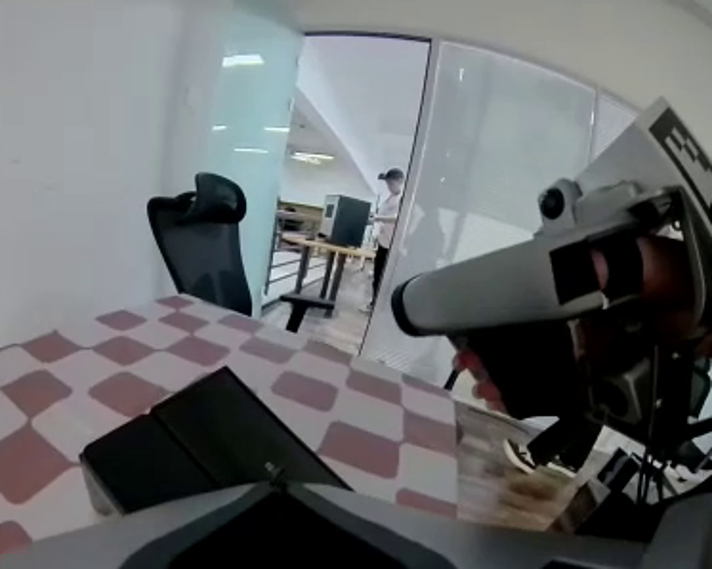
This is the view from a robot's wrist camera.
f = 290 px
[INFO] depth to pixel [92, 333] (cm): 32.7
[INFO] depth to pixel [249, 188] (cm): 176.4
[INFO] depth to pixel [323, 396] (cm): 36.4
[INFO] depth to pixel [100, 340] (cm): 31.6
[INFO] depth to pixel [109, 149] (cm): 78.6
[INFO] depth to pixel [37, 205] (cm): 55.2
